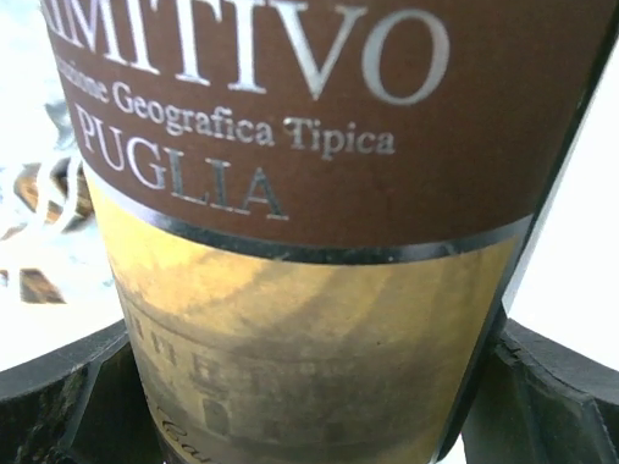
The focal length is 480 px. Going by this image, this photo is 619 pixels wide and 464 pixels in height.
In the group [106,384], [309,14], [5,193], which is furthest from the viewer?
[5,193]

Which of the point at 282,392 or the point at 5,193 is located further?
the point at 5,193

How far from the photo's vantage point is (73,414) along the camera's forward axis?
82 millimetres

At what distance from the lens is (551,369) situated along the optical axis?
8.1 cm

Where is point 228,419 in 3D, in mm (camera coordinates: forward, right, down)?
(76, -13, 30)

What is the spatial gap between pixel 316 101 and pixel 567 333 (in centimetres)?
30.1

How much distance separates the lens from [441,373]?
7.7 cm

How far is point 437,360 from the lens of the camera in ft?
0.240

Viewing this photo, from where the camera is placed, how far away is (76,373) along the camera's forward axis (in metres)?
0.086

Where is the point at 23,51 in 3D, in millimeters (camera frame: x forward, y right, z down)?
(566, -324, -204)

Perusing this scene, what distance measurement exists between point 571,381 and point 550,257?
274 mm

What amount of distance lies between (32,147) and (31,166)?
1.8cm

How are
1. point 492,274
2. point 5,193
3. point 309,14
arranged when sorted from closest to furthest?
point 309,14, point 492,274, point 5,193

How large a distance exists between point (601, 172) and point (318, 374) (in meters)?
0.349

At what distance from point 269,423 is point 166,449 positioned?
3.7 cm

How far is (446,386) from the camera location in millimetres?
81

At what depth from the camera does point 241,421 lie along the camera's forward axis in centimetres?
7.6

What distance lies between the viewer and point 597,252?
0.307m

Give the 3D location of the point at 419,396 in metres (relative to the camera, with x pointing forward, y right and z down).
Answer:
(0.078, 0.018, 0.027)

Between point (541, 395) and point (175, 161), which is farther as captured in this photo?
point (541, 395)

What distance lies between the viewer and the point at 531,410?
0.081 m

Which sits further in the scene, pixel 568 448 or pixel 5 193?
pixel 5 193

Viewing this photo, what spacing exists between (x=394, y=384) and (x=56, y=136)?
1.493 ft
